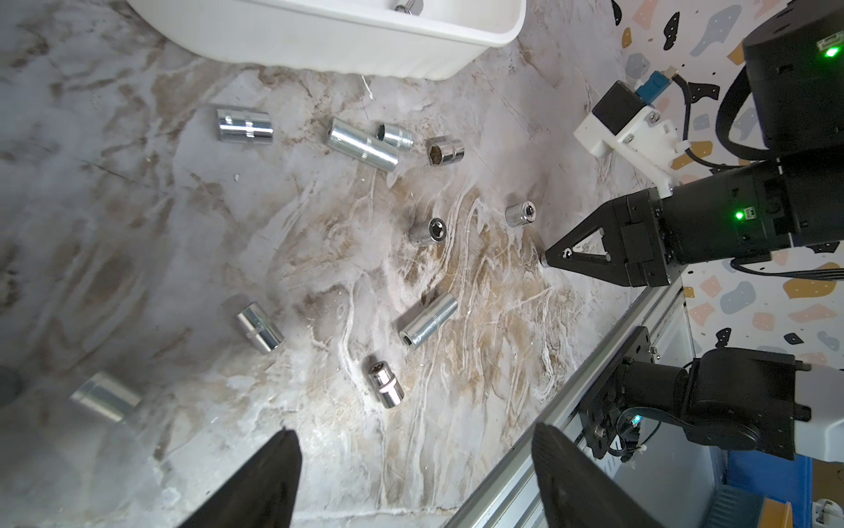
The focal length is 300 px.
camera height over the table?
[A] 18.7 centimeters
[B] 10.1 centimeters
[A]
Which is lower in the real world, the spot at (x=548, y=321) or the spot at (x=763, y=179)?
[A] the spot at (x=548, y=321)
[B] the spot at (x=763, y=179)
[A]
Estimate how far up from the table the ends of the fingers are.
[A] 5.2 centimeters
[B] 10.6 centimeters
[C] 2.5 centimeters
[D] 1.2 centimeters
[B]
